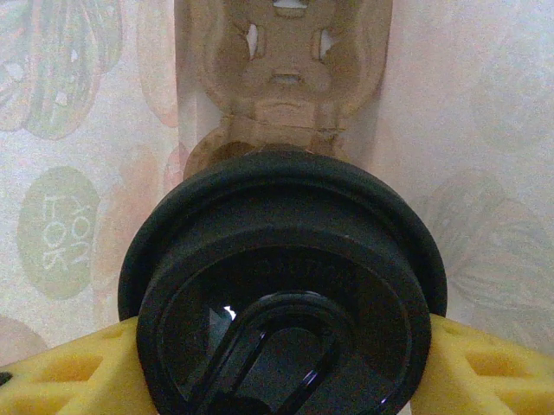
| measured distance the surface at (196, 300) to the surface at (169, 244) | 1.6 centimetres |
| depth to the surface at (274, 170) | 7.7 centimetres |
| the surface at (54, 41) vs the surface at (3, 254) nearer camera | the surface at (54, 41) |
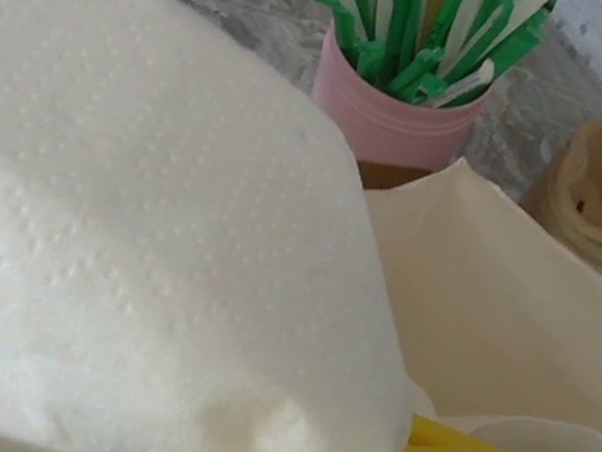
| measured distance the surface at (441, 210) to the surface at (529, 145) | 41.5 centimetres |
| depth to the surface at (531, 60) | 58.8 centimetres |
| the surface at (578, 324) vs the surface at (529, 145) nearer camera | the surface at (578, 324) |
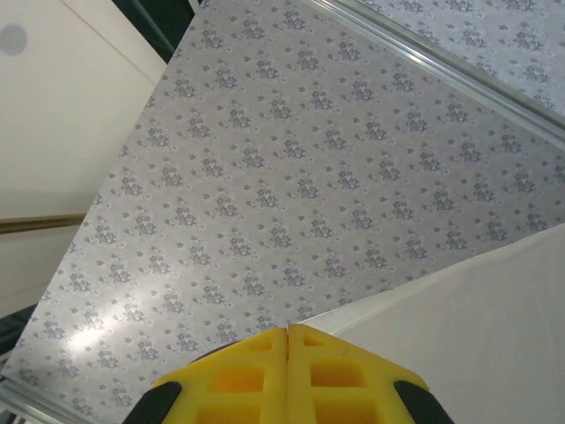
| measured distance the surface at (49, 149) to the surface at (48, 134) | 10.9 centimetres |
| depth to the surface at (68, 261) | 72.1 centimetres |
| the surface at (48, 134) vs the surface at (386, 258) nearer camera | the surface at (386, 258) |
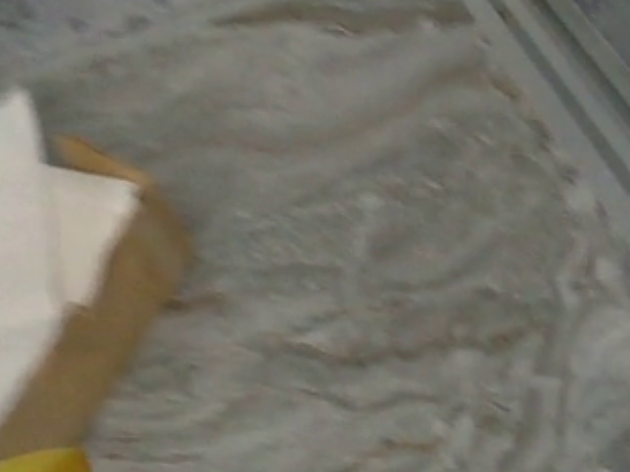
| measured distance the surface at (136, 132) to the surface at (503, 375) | 23.2 centimetres |
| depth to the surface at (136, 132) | 42.8 centimetres |
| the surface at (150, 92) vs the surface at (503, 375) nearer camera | the surface at (503, 375) |
